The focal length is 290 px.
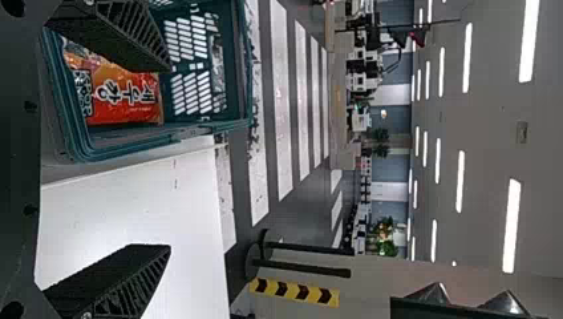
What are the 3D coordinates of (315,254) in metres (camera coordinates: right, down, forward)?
(0.377, 1.081, 3.223)

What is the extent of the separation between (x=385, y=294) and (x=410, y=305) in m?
0.89

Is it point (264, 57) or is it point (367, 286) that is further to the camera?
point (264, 57)

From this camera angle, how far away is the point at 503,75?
3.83 m

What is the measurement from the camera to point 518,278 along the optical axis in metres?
2.49

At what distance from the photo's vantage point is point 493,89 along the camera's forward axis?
13.715 feet

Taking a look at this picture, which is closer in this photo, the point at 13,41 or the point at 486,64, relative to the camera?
the point at 13,41

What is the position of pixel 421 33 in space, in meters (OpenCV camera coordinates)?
(2.716, -2.415, 5.548)

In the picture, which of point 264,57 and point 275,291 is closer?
point 275,291

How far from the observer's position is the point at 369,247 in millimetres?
9918

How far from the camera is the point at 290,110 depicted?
12.138 feet

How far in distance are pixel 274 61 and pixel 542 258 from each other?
134.08 inches

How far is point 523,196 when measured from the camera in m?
3.26

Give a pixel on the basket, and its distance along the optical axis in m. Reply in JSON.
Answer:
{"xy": [226, 126], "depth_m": 0.389}

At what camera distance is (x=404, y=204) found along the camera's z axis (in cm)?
1153.2

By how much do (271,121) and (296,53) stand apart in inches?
53.71

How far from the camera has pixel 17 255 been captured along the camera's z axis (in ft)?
0.39

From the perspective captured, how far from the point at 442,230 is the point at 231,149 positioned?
6.77 m

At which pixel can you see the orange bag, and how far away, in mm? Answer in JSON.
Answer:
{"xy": [126, 99], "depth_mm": 364}
